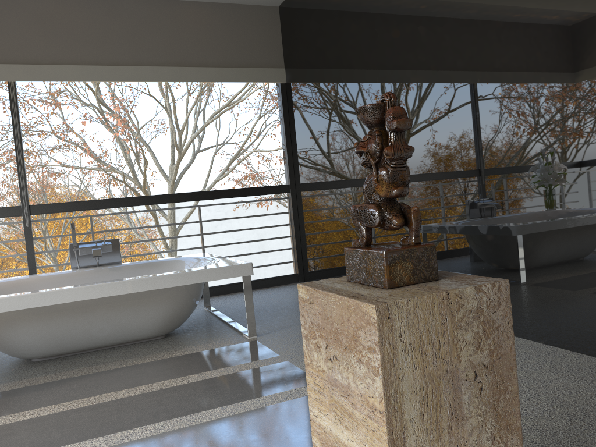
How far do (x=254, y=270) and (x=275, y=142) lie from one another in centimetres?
196

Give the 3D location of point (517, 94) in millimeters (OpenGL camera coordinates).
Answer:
(1169, 659, -2747)

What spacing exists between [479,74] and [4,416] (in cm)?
306

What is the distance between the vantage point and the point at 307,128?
5.22m

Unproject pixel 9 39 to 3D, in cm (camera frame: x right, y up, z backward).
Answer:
(-256, 158, -457)

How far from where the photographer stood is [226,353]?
316 centimetres

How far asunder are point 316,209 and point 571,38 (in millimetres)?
3075

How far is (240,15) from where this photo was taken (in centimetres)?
540

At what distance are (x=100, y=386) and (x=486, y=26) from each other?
2895 mm

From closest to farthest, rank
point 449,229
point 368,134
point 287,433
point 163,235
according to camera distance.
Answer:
point 368,134 → point 287,433 → point 449,229 → point 163,235

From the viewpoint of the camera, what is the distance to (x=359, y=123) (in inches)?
168

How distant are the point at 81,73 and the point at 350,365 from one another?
467cm

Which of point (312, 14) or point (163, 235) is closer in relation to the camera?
point (312, 14)

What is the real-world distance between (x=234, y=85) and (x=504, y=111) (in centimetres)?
544

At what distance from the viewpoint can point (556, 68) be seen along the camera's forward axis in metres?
2.52

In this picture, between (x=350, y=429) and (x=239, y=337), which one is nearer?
(x=350, y=429)

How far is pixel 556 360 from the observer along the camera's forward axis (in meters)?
2.48

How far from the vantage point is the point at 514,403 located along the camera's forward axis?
0.95 m

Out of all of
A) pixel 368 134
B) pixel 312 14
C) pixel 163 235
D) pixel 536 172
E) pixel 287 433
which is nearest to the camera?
pixel 368 134

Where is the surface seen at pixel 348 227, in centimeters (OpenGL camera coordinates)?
(46, -8, -461)

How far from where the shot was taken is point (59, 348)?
3334mm

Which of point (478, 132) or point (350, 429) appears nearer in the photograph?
point (350, 429)

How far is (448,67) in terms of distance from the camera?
3.22 m
